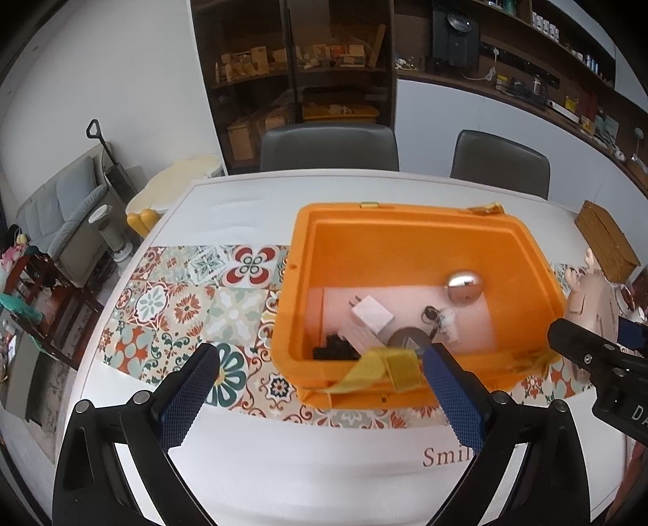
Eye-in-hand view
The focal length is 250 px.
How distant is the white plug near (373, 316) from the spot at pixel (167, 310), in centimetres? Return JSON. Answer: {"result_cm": 33.6}
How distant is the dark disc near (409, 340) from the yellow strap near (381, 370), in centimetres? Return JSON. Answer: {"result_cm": 13.9}
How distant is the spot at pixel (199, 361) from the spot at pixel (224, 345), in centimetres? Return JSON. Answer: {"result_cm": 26.0}
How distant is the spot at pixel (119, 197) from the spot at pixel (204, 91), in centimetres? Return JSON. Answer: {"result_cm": 112.6}
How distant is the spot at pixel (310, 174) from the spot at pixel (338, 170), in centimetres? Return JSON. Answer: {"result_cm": 7.3}
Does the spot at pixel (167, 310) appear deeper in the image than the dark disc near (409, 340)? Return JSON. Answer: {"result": true}
